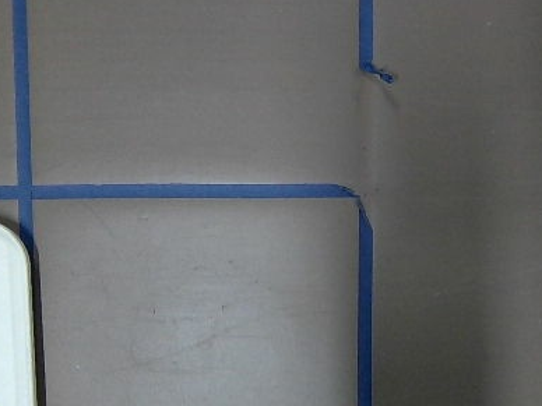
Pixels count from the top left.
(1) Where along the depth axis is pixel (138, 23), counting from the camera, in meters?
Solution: about 0.461 m
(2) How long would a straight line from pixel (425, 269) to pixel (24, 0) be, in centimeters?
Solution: about 33.6 cm
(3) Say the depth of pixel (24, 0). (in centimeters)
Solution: about 46.8 cm
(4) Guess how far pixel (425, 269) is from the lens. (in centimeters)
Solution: about 45.1 cm
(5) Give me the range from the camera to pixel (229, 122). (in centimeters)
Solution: about 45.9 cm
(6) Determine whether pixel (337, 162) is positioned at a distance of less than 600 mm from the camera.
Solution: yes
